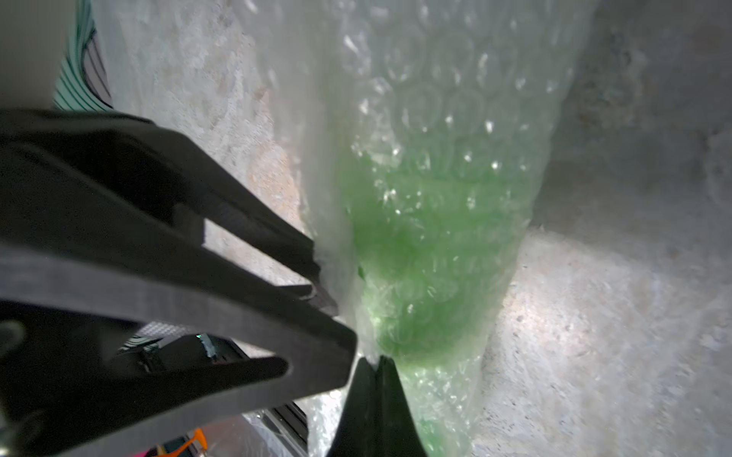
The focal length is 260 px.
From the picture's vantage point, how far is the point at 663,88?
92 millimetres

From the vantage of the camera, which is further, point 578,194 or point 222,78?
point 222,78

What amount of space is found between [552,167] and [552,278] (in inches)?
1.96

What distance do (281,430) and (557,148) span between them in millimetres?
408

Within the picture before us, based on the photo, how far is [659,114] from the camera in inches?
3.69

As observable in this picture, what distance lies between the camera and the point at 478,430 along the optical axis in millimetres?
169

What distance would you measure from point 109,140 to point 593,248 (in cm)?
18.0

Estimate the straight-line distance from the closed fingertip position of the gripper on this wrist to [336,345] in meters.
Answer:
0.04

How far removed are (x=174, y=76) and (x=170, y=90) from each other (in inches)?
0.80

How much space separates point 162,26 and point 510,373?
430mm

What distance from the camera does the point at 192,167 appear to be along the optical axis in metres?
0.08

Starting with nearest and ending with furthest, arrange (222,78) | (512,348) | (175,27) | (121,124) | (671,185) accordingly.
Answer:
(121,124) → (671,185) → (512,348) → (222,78) → (175,27)

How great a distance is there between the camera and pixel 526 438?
15.2 cm

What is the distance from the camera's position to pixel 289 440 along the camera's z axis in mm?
328

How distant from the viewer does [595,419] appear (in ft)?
0.42

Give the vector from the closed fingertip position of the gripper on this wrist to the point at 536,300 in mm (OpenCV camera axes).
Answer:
(83, -15, 36)

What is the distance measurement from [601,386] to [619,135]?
0.11 m

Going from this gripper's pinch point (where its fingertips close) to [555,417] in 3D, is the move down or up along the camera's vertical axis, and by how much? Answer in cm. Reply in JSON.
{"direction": "down", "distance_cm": 4.7}

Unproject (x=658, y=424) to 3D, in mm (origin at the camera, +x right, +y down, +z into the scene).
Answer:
(129, 84, 116)

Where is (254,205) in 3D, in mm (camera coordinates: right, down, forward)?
(-39, -6, 84)

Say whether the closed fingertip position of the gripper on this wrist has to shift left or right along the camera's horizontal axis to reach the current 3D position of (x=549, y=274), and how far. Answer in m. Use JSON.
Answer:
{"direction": "right", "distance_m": 0.086}

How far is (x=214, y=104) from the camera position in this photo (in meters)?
0.25

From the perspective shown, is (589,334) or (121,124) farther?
(589,334)

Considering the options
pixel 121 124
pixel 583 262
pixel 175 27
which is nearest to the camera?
pixel 121 124

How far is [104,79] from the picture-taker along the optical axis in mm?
446

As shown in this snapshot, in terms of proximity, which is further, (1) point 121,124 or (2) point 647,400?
(2) point 647,400

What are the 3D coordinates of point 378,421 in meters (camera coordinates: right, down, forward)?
(0.001, 0.050, 0.070)
